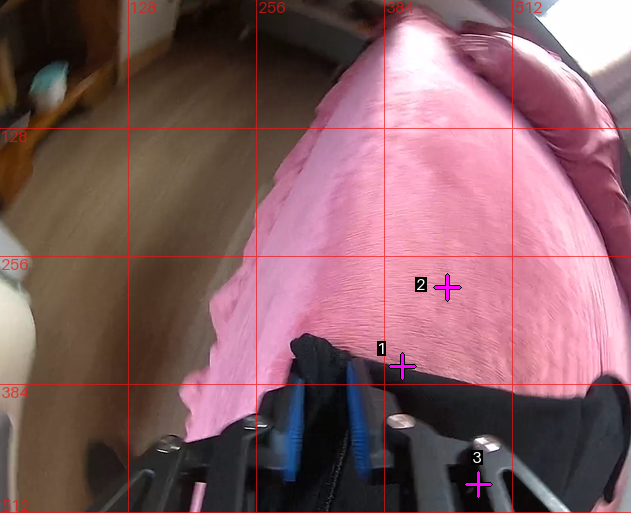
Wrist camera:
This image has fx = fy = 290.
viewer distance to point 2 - 7.1 in
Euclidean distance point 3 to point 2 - 5.7 in
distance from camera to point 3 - 1.9 in
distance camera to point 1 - 5.5 in
